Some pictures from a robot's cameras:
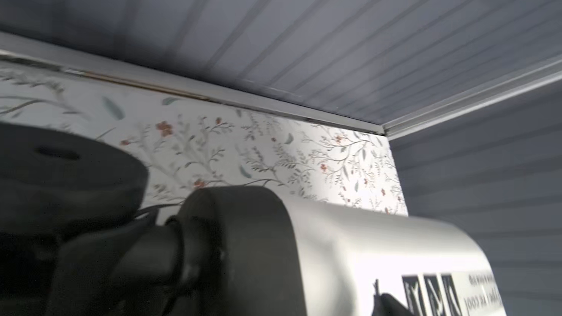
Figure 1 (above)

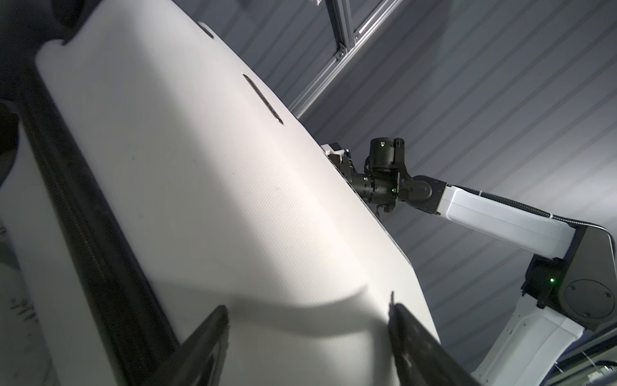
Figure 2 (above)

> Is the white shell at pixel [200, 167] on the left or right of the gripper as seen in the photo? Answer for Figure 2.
left
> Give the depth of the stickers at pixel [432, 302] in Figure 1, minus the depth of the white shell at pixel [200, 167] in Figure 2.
2.3 centimetres
